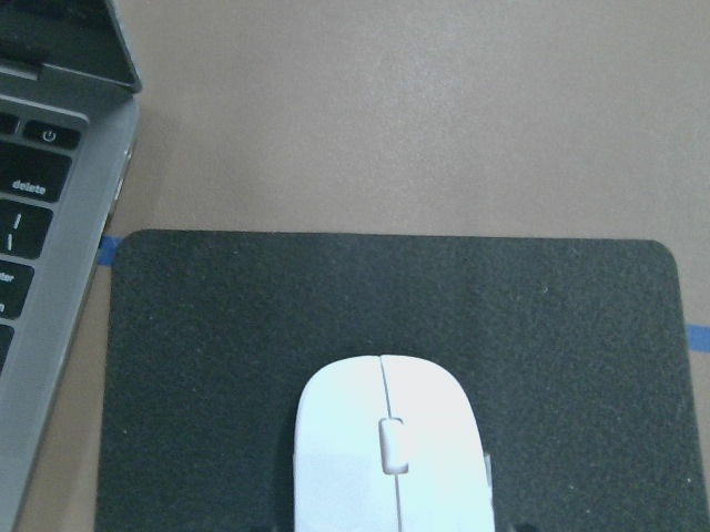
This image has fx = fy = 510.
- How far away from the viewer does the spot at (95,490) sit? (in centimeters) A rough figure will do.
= 16
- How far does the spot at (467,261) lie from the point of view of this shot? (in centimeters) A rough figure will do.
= 19
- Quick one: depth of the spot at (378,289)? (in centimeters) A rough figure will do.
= 18
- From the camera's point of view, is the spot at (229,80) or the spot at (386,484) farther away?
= spot at (229,80)
